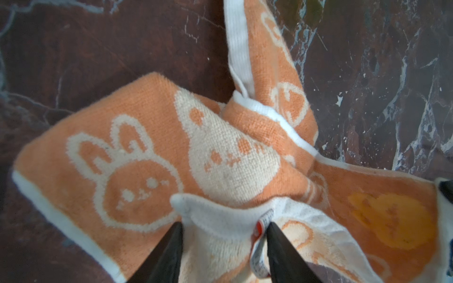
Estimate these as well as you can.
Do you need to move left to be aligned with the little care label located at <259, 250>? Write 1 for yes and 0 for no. 0
